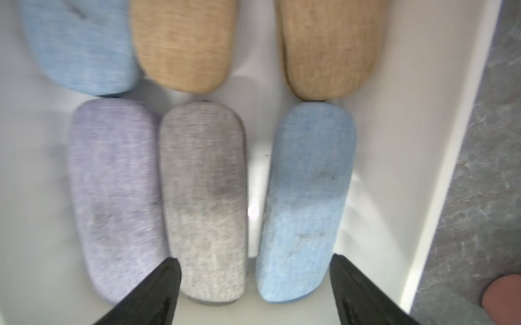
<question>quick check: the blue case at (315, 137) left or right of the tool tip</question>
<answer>Hmm, right.</answer>
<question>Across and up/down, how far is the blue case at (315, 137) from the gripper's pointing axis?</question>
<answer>Go 3.8cm to the right and 4.8cm up.</answer>
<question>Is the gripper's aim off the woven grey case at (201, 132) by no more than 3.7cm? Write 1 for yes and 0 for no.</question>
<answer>0</answer>
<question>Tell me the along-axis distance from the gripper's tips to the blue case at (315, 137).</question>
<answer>5.1cm from the fingertips.</answer>
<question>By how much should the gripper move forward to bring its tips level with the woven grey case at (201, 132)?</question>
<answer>I'd say 4.7cm.</answer>
